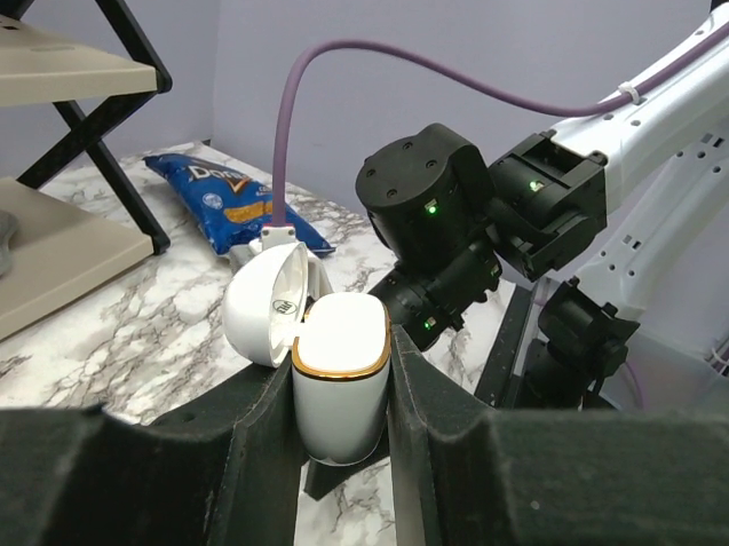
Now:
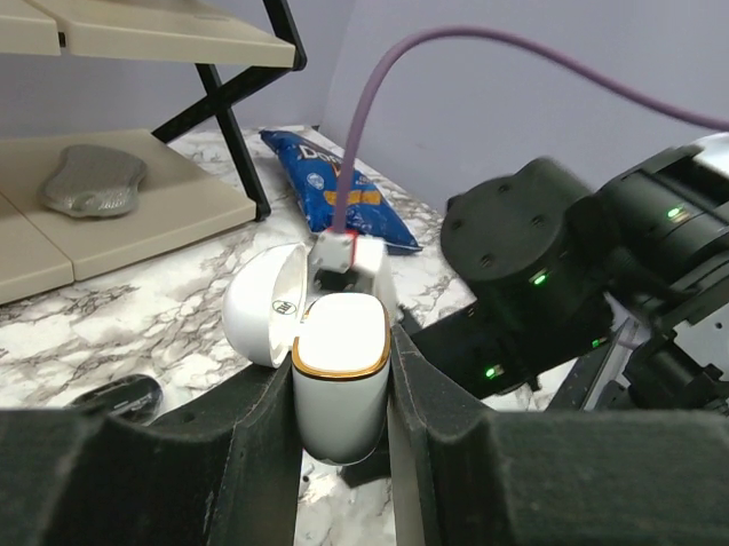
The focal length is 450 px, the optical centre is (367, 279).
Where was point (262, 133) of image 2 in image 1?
[147, 159]
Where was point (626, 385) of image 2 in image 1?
[546, 340]
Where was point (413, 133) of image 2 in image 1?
[307, 133]
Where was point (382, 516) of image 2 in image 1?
[337, 532]
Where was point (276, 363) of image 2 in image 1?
on the gripper
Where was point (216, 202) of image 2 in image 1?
[106, 243]
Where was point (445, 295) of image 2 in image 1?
[366, 287]
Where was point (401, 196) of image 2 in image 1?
[306, 198]
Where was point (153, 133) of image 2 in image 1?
[19, 180]
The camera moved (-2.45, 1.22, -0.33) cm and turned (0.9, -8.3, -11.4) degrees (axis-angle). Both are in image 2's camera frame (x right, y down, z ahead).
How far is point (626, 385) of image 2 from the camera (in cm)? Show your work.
Match in image 1: (546, 340)
Lens distortion: small
Without the rotation = (546, 340) rotated by (-0.9, 8.3, 11.4) degrees = (609, 395)
Parallax in x = 609 - 626 = -17 px
Pixels from centre = 609 - 367 = 242 px
Depth = (focal length * move right - pixels from centre * move ahead) / parallax = (450 * (-2.45) - 242 * (-0.33)) / (-17) = (-1102.5 - (-79.86)) / (-17) = -1022.64 / (-17) = 60.2 cm
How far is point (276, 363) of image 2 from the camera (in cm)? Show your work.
Match in image 1: it moves with the camera, so can't triangulate
Depth by eye: about 10.3 cm
